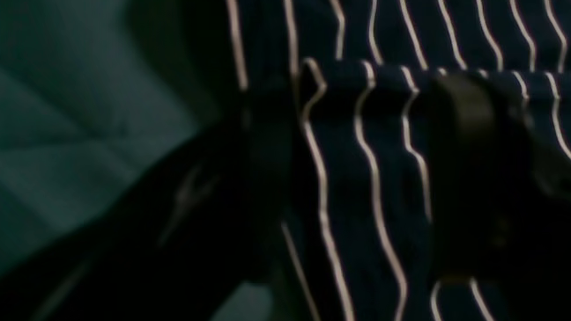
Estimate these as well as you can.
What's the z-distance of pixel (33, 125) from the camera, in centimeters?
approx. 19.9 cm
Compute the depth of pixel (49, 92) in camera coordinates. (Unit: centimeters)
approx. 20.3 cm
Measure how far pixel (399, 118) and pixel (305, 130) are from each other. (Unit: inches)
approx. 2.0 in
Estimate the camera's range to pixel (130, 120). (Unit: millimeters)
approx. 208 mm
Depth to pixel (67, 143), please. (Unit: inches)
approx. 7.9 in
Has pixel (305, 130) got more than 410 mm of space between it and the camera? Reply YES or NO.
NO
